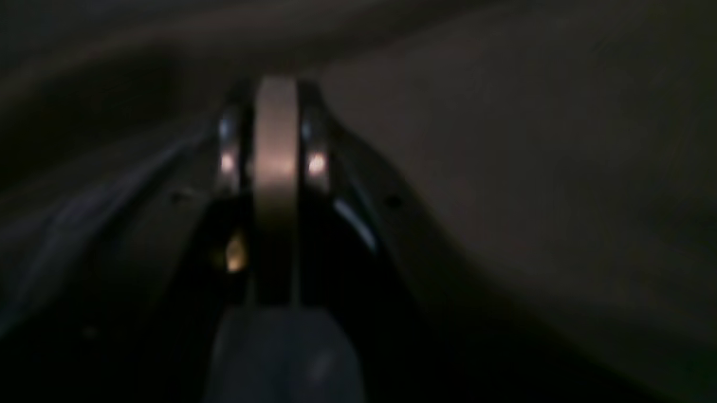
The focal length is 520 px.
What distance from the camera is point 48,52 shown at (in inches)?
6.64

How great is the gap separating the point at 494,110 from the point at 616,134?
0.051m

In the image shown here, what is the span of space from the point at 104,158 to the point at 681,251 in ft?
0.736

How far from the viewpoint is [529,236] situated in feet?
0.693

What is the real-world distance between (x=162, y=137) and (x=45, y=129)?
0.041 metres

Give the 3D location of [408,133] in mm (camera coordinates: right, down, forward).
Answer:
(18, -26, 199)

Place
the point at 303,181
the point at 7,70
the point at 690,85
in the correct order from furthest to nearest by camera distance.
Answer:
1. the point at 690,85
2. the point at 7,70
3. the point at 303,181

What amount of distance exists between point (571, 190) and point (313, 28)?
117mm

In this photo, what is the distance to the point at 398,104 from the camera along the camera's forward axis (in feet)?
0.652

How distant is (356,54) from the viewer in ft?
0.639

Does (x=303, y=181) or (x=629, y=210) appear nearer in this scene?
(x=303, y=181)

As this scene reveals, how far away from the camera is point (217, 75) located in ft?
0.598

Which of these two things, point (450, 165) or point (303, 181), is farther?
point (450, 165)

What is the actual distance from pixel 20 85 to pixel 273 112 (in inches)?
4.99

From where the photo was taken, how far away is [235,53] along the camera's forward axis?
0.604 ft

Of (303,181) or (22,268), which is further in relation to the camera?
(22,268)

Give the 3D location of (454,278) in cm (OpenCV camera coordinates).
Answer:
(1.2, 0.9, 6.8)

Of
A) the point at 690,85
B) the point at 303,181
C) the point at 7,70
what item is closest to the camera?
the point at 303,181

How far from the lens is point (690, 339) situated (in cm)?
22.8

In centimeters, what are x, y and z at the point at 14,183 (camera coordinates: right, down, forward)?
(-12.0, -0.6, 16.7)

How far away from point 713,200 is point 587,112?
6.3cm

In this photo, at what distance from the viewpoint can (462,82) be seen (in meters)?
0.205

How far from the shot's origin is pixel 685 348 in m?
0.228
